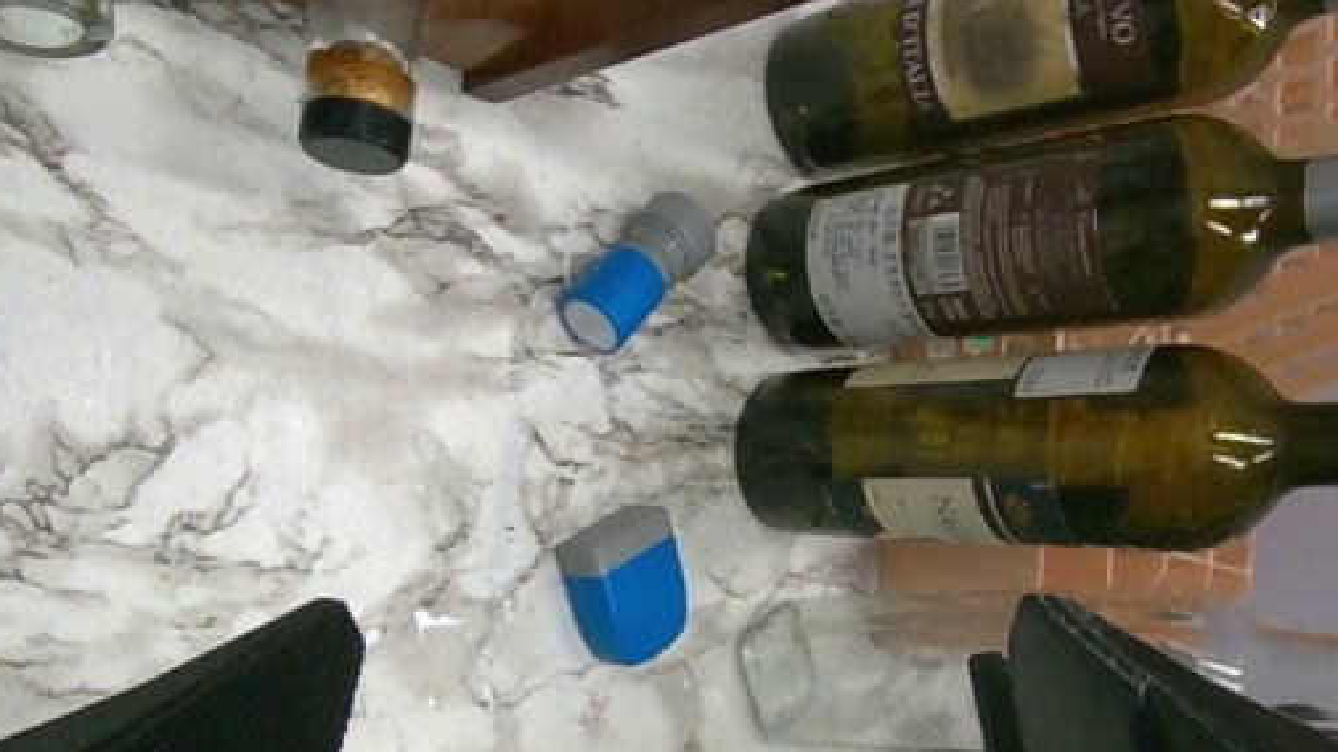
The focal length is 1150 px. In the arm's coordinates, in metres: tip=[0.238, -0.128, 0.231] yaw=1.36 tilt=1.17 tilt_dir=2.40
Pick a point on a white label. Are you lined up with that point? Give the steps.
White label: pixel (1095, 372)
Spot straight below the gripper: (42, 580)
Offset right in the picture ≈ 0.278 m
Offset up in the picture ≈ 0.068 m
Picture right, in the arm's axes = (cos(yaw), sin(yaw)) = (cos(1.36), sin(1.36)) = (0.209, 0.978)
Picture up, in the arm's axes = (-sin(yaw), cos(yaw)) = (-0.978, 0.209)
Move = offset right × picture right + offset up × picture up = 0.278 × (0.209, 0.978) + 0.068 × (-0.978, 0.209) = (-0.008, 0.286) m
New position = tip + move = (0.238, -0.128) + (-0.008, 0.286) = (0.230, 0.158) m
Distance to move = √((-0.008)² + 0.286²) = 0.286 m
Lined up (within 0.02 m)? 0.286 ≥ 0.02, so no
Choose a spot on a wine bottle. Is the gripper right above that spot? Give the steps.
Wine bottle: pixel (1127, 14)
Spot straight below the gripper: (42, 580)
Offset right in the picture ≈ 0.287 m
Offset up in the picture ≈ 0.196 m
Picture right, in the arm's axes = (cos(yaw), sin(yaw)) = (cos(1.36), sin(1.36)) = (0.209, 0.978)
Picture up, in the arm's axes = (-sin(yaw), cos(yaw)) = (-0.978, 0.209)
Move = offset right × picture right + offset up × picture up = 0.287 × (0.209, 0.978) + 0.196 × (-0.978, 0.209) = (-0.132, 0.322) m
New position = tip + move = (0.238, -0.128) + (-0.132, 0.322) = (0.106, 0.194) m
Distance to move = √((-0.132)² + 0.322²) = 0.348 m
Lined up (within 0.02 m)? 0.348 ≥ 0.02, so no
